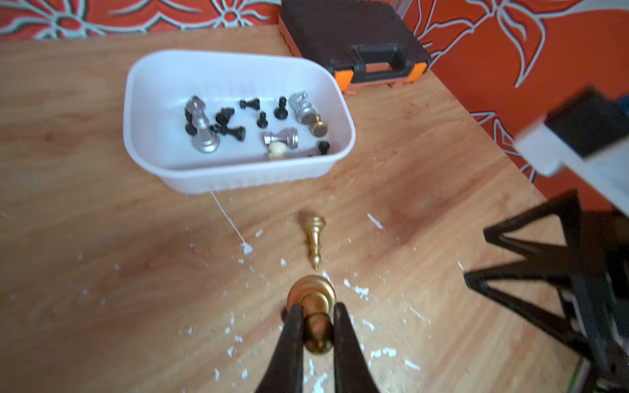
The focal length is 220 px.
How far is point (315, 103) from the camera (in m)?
0.350
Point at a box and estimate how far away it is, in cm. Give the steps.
Location: (238, 177)
Endpoints: (123, 119), (355, 131)
Span in the image = √((355 - 123)² + (131 - 119)²) = 232 px
True span ≈ 24.5 cm
Depth = focal length · true span / span in the image = 220 · 24.5 / 232 = 23.2 cm
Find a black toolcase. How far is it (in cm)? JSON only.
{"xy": [340, 31], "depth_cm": 39.3}
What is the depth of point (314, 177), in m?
0.309
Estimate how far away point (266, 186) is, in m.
0.291
